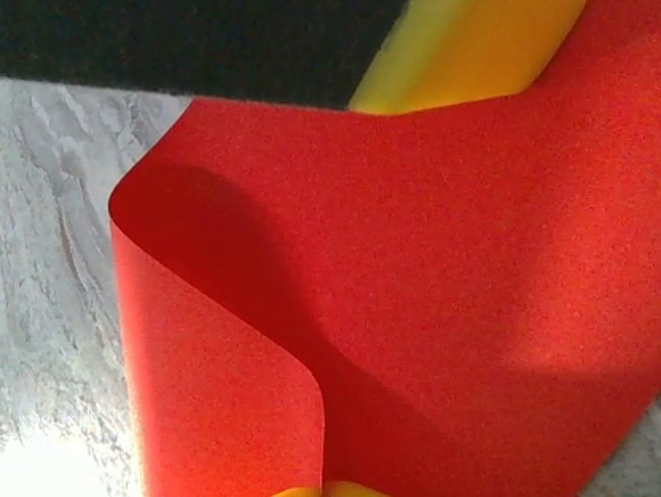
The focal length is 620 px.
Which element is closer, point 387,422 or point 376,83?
point 376,83

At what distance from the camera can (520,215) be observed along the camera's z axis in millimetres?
85

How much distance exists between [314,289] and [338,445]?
0.03m

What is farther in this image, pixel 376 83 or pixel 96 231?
pixel 96 231

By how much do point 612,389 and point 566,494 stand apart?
15 millimetres

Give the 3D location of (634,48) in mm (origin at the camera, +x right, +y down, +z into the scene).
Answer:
(38, -25, 79)

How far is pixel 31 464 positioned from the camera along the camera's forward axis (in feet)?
0.52

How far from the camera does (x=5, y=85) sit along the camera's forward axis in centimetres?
18.5

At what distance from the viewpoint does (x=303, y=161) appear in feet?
0.35

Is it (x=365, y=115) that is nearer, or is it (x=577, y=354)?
(x=577, y=354)

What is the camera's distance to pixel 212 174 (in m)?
0.12

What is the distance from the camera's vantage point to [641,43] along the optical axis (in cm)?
7.8

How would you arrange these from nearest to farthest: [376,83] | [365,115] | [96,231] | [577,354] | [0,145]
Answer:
[376,83], [577,354], [365,115], [96,231], [0,145]

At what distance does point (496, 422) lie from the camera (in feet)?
0.27

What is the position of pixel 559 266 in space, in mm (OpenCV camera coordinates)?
(29, 2, 81)

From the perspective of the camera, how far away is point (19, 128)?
177 millimetres

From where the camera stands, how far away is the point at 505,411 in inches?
3.27

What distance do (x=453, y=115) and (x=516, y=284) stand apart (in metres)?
0.03

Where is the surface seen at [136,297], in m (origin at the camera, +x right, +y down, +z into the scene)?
(-0.042, 0.010, 0.132)

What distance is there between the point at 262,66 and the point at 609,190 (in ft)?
0.16

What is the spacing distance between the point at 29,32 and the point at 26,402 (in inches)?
5.59

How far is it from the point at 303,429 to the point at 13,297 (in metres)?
0.11

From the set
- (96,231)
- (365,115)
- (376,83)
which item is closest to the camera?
(376,83)
